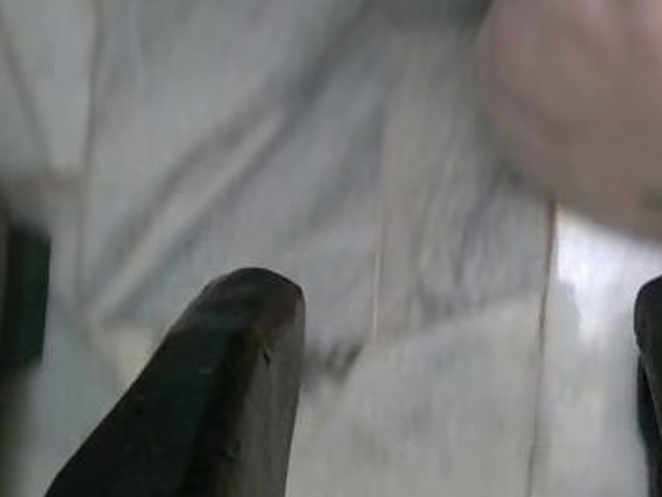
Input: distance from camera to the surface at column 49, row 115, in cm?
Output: Around 75.4 cm
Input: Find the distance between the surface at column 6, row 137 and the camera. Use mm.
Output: Around 770 mm
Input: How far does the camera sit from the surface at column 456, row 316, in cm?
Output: Around 61.4 cm
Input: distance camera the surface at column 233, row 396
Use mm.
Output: Around 69 mm
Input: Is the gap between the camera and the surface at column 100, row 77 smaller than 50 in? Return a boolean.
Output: True
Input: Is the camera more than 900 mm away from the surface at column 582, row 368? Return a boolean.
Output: False
